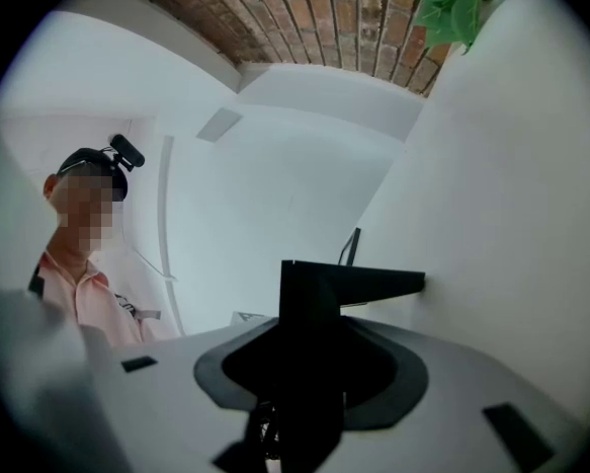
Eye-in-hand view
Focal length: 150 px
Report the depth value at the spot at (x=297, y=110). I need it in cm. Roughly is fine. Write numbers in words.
forty-nine centimetres
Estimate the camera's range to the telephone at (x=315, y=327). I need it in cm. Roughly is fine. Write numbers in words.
eight centimetres
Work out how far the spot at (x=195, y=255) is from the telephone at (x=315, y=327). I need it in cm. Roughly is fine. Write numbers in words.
one hundred twenty-six centimetres
